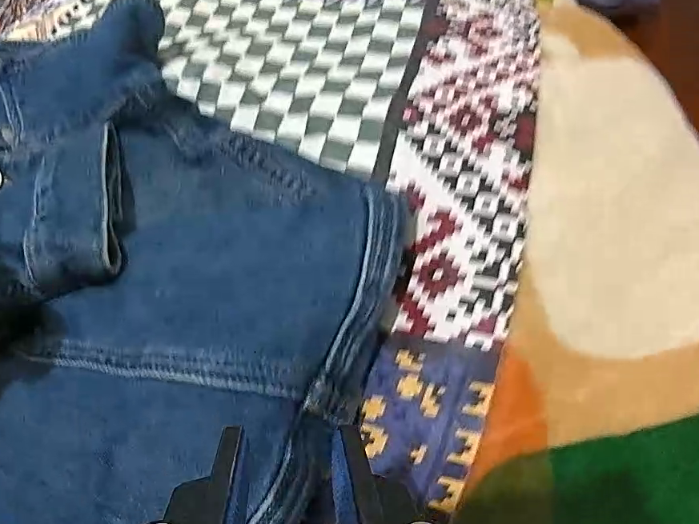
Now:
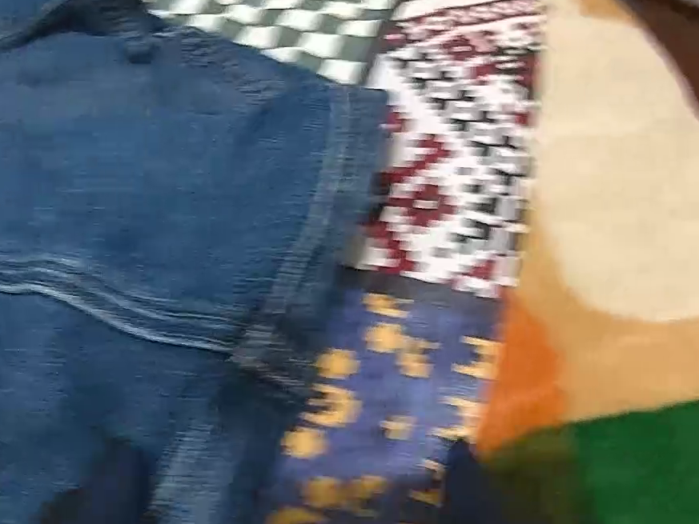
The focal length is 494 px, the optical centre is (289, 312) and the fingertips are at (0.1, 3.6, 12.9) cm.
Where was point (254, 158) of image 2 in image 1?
[304, 251]
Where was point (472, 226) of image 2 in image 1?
[478, 290]
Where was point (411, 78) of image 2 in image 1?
[427, 157]
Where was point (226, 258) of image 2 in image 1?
[289, 328]
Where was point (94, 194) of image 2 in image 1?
[175, 286]
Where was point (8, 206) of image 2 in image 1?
[106, 299]
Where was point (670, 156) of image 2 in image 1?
[655, 202]
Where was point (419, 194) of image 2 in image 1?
[436, 264]
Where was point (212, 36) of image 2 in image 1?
[256, 137]
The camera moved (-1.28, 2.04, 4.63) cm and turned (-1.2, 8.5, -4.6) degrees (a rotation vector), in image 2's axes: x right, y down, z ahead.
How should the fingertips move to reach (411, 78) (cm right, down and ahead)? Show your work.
Same point in image 1: (427, 157)
Lens distortion: too large to triangulate
Depth by eye ~ 17.8 cm
Right of the camera ~ 4.9 cm
Down from the camera ~ -9.4 cm
From the fingertips = (right, down, depth) - fingertips = (4.9, -9.4, 17.8) - (0.1, 3.6, 12.9) = (4.8, -13.0, 4.9) cm
Between the fingers? no
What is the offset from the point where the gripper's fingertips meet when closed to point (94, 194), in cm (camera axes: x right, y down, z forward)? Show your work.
Same point in image 1: (175, 286)
Lens distortion: too large to triangulate
Depth by eye ~ 16.0 cm
Right of the camera ~ -6.8 cm
Down from the camera ~ -4.1 cm
From the fingertips = (right, down, depth) - fingertips = (-6.8, -4.1, 16.0) - (0.1, 3.6, 12.9) = (-6.9, -7.7, 3.1) cm
Between the fingers? no
